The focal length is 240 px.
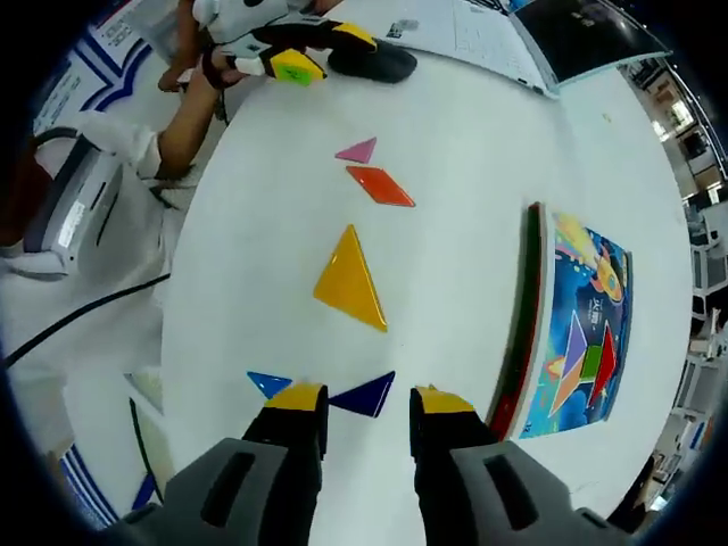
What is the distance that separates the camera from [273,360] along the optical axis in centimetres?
17.0

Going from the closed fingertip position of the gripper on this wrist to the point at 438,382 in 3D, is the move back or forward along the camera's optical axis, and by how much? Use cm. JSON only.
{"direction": "forward", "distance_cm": 3.9}

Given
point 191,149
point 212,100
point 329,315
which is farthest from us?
point 191,149

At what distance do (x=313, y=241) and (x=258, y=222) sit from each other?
5.2 centimetres

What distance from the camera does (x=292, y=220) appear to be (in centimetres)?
18.1

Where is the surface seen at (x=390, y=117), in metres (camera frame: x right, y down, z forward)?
(0.022, -0.148, 0.190)

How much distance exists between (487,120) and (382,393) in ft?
0.915

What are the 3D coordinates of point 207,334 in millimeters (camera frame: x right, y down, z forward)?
(-140, 53, 172)

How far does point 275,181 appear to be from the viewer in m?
0.184

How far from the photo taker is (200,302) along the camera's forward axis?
175mm

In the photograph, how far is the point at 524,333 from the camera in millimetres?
169

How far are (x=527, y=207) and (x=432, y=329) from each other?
143 millimetres

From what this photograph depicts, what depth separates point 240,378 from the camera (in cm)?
16.9

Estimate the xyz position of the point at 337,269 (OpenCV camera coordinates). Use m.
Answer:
(-0.022, -0.004, 0.176)

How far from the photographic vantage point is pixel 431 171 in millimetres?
184

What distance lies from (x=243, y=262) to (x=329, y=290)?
0.250 feet

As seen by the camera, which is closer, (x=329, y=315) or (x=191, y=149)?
(x=329, y=315)

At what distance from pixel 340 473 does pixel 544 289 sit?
0.236 m

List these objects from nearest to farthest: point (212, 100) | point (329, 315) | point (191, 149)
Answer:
point (329, 315)
point (212, 100)
point (191, 149)

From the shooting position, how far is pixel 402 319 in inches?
6.78

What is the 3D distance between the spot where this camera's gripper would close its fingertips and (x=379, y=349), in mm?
43

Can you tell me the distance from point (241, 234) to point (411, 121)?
18.4 cm

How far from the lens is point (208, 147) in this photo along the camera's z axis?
341mm

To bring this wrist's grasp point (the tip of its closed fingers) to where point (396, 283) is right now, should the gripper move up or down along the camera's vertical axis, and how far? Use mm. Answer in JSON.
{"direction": "up", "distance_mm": 49}

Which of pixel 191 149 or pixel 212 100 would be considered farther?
pixel 191 149

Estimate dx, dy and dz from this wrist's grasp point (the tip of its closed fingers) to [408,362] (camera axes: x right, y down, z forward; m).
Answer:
(0.020, 0.010, 0.041)

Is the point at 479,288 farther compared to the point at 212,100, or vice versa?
the point at 212,100
